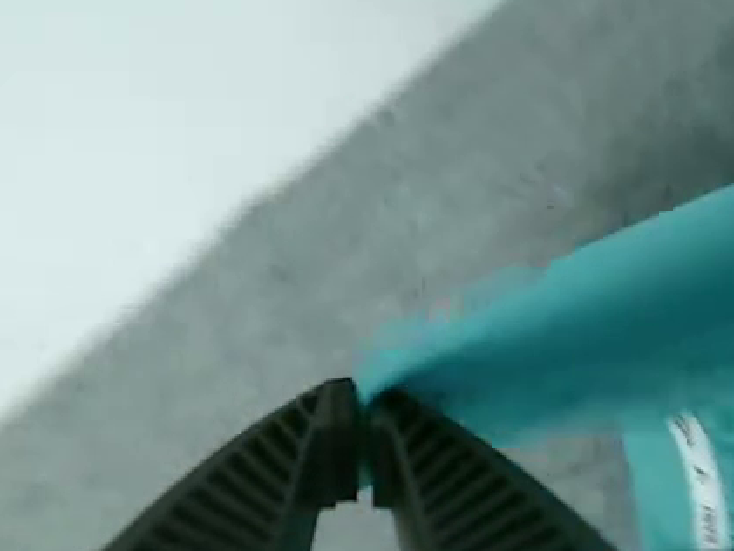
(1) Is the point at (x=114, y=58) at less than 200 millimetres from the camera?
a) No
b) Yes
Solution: a) No
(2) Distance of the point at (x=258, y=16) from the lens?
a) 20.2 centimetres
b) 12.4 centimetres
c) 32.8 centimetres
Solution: c) 32.8 centimetres
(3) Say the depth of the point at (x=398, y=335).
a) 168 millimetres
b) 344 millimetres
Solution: b) 344 millimetres
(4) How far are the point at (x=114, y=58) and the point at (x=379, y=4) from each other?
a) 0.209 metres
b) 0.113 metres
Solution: b) 0.113 metres
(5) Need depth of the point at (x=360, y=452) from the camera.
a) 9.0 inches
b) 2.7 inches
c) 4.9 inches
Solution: c) 4.9 inches
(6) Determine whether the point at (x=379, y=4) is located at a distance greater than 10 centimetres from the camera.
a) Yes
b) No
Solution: a) Yes
